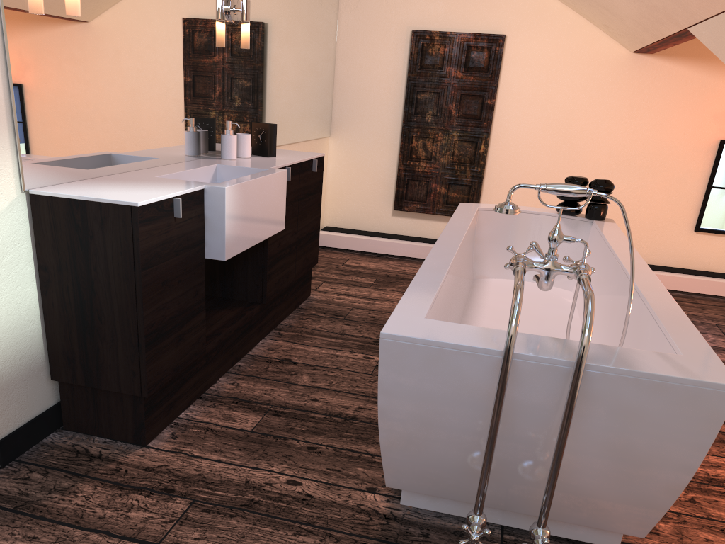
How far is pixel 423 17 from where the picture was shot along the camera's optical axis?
4.47 metres

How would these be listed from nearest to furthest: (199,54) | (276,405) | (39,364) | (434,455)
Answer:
1. (434,455)
2. (39,364)
3. (276,405)
4. (199,54)

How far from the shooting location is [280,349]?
9.86ft

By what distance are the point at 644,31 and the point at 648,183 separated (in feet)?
4.24

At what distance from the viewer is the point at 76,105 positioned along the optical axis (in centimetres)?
203

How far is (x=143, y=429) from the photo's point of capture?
2.13 meters

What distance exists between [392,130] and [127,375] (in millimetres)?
3254

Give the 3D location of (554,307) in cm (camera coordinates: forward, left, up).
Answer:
(298, -91, -5)

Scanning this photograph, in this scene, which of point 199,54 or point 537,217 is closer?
point 199,54

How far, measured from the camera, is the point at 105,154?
7.25 feet

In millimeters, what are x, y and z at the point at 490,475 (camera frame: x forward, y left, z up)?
(1718, -350, -489)

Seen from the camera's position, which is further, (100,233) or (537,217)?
(537,217)

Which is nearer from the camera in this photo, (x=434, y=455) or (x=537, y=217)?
(x=434, y=455)

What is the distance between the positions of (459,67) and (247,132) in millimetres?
1857

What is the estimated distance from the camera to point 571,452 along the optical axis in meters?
1.58

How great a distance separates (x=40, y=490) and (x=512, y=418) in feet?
4.65

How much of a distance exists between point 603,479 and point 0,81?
1.95 m

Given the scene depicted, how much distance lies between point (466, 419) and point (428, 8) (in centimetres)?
371

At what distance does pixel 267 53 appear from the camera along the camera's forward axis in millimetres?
3466

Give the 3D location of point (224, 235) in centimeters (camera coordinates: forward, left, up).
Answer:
(224, 49, 22)

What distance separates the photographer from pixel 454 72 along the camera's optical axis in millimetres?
4474

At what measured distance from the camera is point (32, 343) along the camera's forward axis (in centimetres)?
203

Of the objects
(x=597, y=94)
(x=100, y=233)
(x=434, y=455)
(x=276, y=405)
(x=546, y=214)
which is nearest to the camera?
(x=434, y=455)
